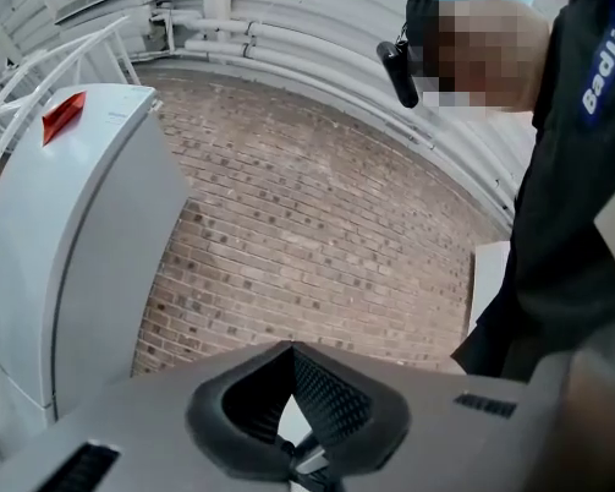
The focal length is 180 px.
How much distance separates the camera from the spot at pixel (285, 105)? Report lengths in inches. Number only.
45.1
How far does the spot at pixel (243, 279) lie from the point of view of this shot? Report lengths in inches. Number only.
33.5
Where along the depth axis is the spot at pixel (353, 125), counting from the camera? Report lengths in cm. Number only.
129.5
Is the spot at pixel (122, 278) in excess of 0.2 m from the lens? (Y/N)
Y
